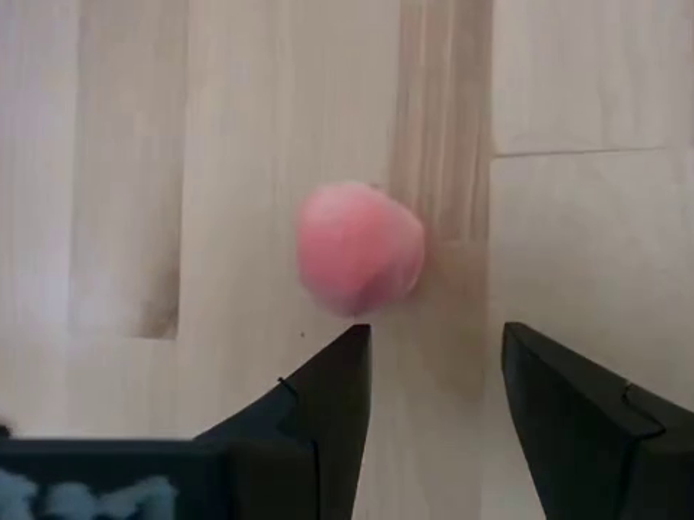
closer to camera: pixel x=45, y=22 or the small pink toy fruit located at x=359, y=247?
Of pixel x=45, y=22 and the small pink toy fruit located at x=359, y=247, nearest the camera position is the small pink toy fruit located at x=359, y=247.
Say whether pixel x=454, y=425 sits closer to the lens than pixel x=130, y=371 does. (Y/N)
Y
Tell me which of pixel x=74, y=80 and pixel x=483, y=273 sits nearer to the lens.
Of pixel x=74, y=80 and pixel x=483, y=273, the shallower in depth is pixel x=483, y=273.
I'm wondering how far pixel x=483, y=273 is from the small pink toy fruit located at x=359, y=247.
The distance of the small pink toy fruit located at x=359, y=247 from pixel x=483, y=273 is about 3.2cm.
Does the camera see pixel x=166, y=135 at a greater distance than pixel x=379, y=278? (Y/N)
Y
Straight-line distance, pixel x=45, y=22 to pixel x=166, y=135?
The Euclidean distance from pixel x=45, y=22 to pixel x=166, y=135 measures 7.3cm.
